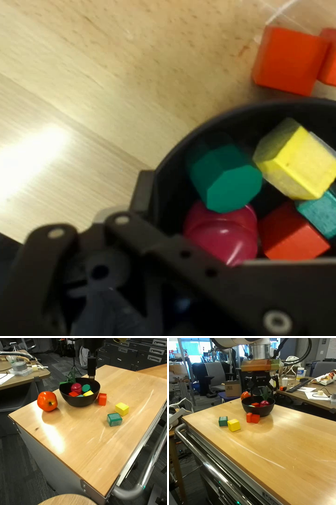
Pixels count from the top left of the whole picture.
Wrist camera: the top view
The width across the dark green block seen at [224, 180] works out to 3.8 cm.
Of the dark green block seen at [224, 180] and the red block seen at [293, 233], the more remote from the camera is the red block.
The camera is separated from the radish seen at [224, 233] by 21.9 cm.
